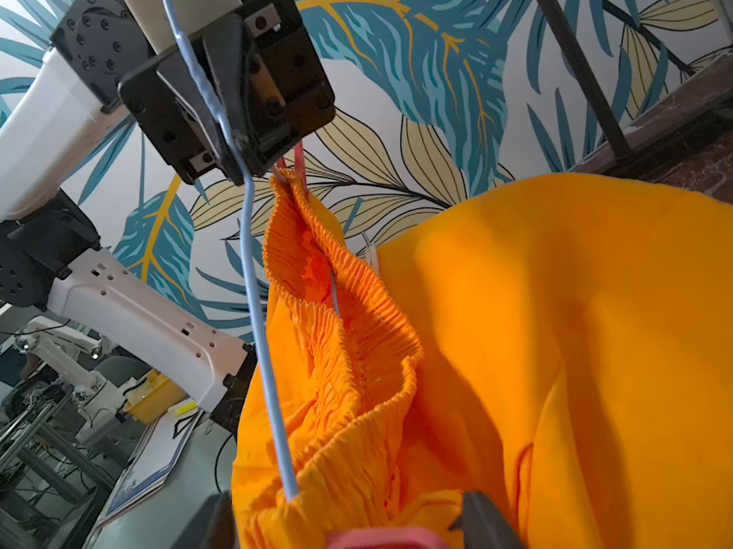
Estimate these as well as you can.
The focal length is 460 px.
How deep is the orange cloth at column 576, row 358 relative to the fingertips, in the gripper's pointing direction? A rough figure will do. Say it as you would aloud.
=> four inches
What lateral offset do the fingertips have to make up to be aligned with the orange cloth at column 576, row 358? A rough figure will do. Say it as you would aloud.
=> four inches to the right
